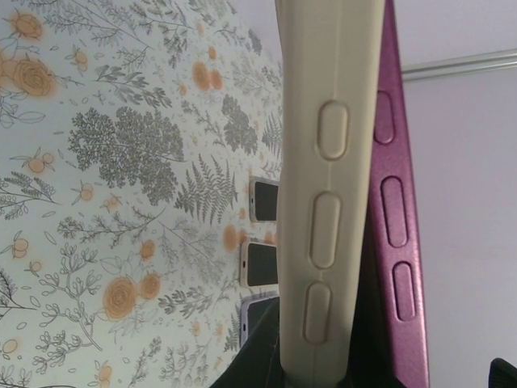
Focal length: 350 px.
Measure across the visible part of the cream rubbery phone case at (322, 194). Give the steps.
True size ≈ 1.2 cm
Edge pixels: (279, 194), (367, 194)
Apparent size = 367 - 279 = 88 px
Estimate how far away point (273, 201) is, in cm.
68.0
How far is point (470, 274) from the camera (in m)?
0.743
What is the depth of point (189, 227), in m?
0.442
